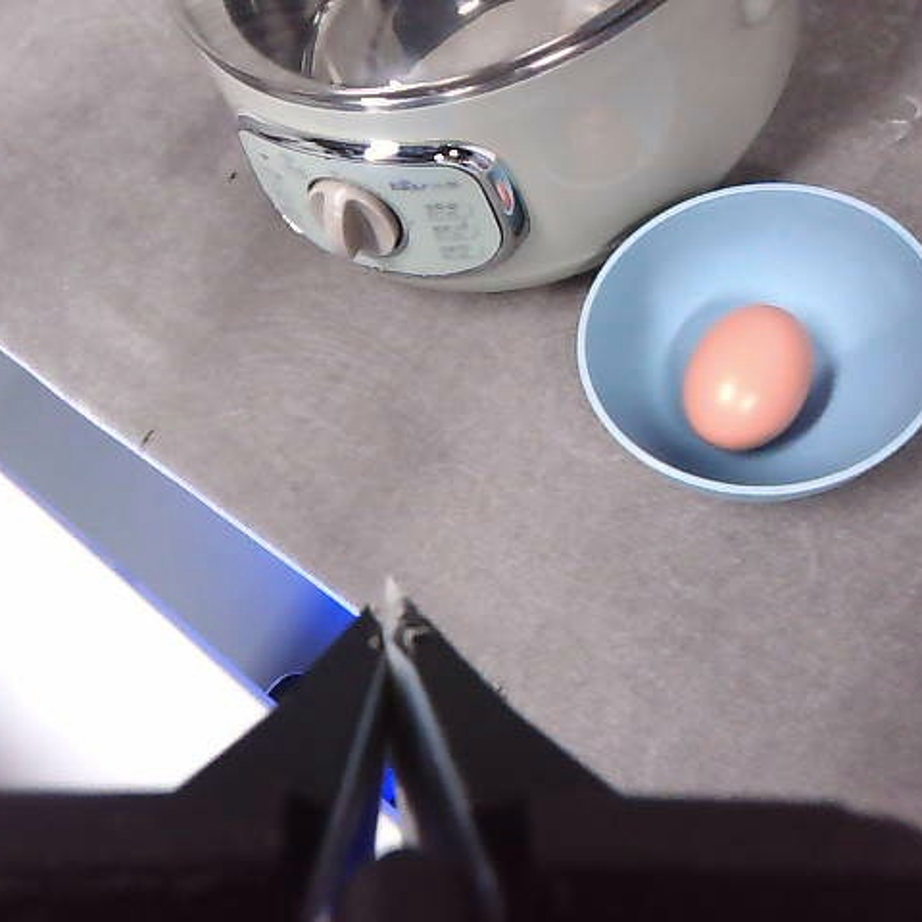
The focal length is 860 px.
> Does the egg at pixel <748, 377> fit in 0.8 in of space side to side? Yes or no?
No
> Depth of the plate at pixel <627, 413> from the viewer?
About 13.1 in
